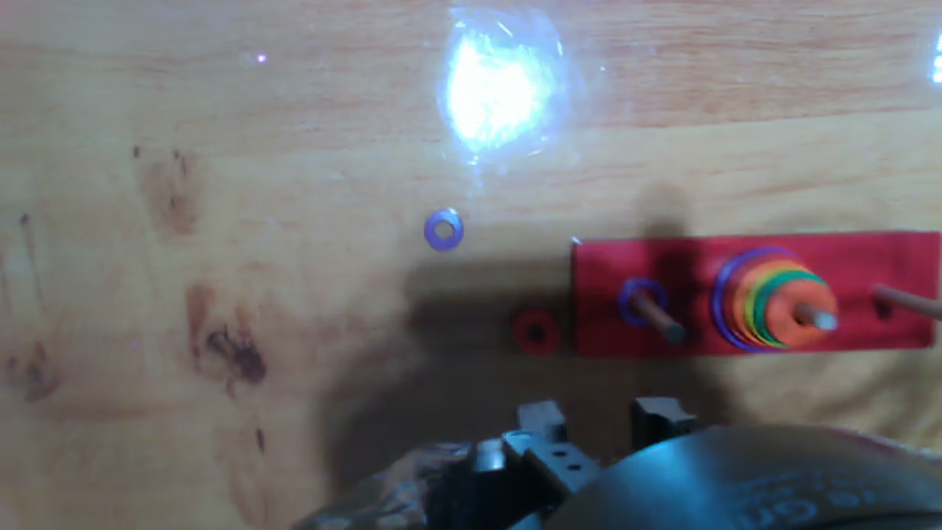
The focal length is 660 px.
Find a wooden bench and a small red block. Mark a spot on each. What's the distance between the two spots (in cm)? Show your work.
Wooden bench: pixel (221, 175), depth: about 32.4 cm
Small red block: pixel (536, 330), depth: about 33.9 cm
Gap in the image plane: about 17.2 cm
Depth gap = 33.9 - 32.4 = 1.5 cm
Distance = sqrt(gap in the image plane^2 + depth gap^2) = sqrt(17.2^2 + 1.5^2) = 17.3 cm
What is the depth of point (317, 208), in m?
0.328
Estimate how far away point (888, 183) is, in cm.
33.0
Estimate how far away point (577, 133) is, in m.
0.324
